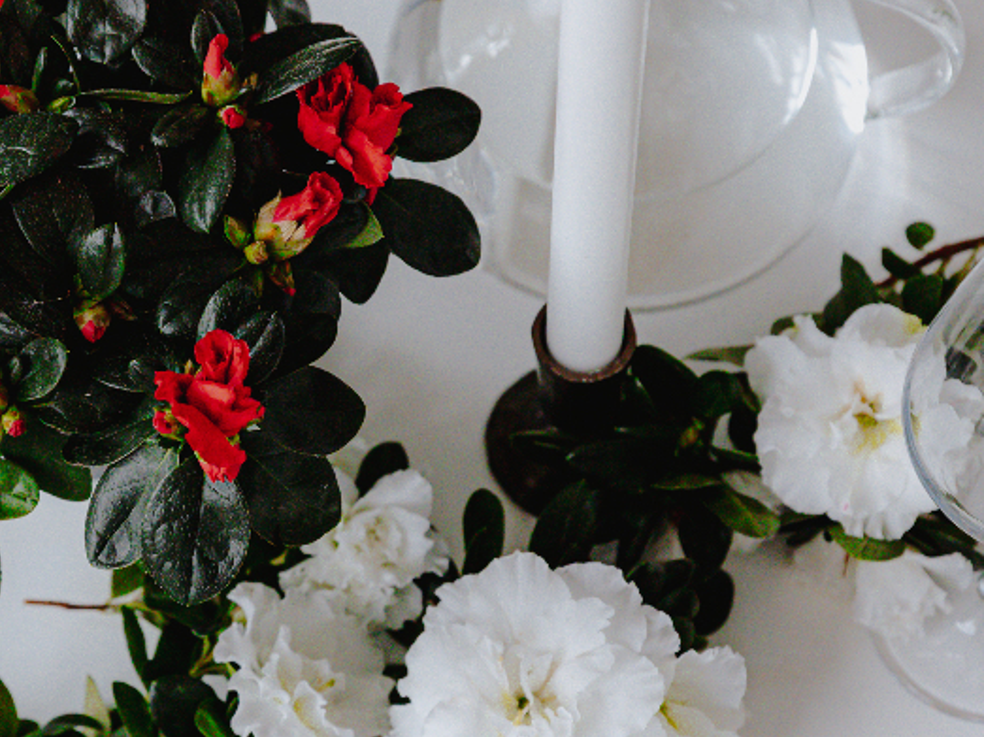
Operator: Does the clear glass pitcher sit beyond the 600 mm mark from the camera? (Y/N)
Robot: Y
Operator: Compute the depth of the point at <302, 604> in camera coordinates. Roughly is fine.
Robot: 848 mm
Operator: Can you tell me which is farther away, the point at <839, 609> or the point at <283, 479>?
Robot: The point at <839, 609>
